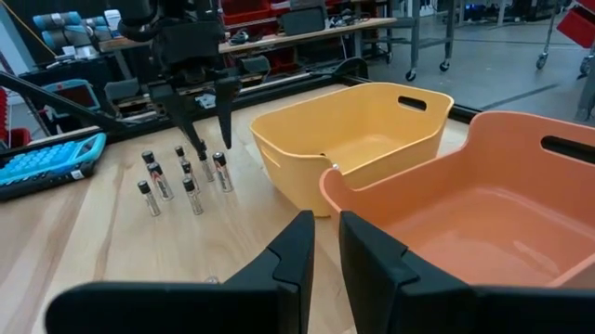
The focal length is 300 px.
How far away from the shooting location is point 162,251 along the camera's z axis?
29.1 centimetres

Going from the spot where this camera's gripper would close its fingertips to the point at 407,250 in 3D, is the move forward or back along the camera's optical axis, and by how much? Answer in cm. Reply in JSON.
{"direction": "back", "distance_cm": 3.5}

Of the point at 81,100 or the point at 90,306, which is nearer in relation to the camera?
the point at 90,306

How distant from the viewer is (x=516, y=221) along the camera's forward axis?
254mm

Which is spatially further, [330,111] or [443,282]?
[330,111]

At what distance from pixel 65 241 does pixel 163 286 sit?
1.265ft

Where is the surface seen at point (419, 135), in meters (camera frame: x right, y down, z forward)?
(0.146, -0.039, 0.363)

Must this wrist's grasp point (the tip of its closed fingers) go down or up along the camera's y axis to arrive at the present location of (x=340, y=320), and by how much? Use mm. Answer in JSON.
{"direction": "down", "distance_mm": 85}

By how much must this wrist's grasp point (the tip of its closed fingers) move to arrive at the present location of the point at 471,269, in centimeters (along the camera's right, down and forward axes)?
(11.7, 5.6, 11.1)

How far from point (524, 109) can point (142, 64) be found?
3.105 m

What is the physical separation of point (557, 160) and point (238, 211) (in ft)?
0.971

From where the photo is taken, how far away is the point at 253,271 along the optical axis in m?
0.062

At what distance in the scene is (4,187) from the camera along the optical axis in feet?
1.414

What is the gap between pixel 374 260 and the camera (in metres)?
0.070

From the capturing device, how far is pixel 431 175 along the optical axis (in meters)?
0.272

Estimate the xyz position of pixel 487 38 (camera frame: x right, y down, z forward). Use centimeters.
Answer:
(300.3, -207.1, 474.3)

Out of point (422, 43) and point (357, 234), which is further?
point (422, 43)

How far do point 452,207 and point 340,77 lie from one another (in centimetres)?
52.3

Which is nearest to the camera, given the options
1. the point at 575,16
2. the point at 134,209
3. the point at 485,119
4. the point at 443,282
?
the point at 443,282

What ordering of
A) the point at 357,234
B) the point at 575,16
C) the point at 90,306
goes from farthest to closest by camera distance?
the point at 575,16 → the point at 357,234 → the point at 90,306

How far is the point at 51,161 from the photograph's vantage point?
0.480 metres

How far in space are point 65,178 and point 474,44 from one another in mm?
5470

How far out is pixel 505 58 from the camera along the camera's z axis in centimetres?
371.2

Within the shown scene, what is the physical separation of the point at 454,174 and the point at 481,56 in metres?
4.570

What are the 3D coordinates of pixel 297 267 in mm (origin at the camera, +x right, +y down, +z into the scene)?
(0, 21, 64)

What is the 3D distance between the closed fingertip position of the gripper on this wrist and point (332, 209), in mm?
80

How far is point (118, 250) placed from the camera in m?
0.302
